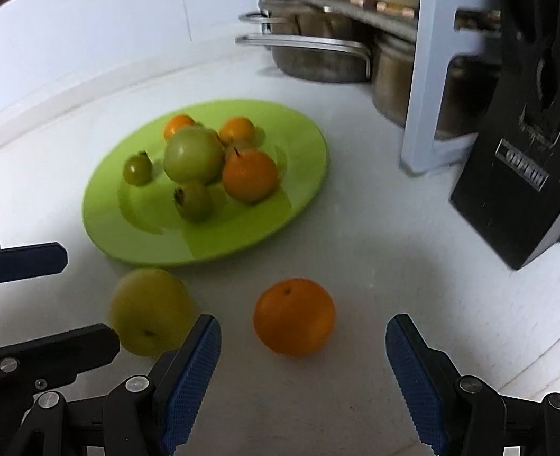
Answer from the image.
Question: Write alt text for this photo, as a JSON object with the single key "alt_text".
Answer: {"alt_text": "A robot gripper over a pale surface with an orange fruit between its fingers, near a green plate of fruit and some metal pots."}

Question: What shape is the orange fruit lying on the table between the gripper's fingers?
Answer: It is round, like a ball.

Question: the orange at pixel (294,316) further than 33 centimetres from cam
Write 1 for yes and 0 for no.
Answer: 0

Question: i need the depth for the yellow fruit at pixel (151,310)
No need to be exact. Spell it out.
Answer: fifteen centimetres

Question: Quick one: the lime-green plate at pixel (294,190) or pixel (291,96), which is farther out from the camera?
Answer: pixel (291,96)

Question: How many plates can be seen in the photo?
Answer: Just one

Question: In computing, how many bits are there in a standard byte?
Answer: Eight bits

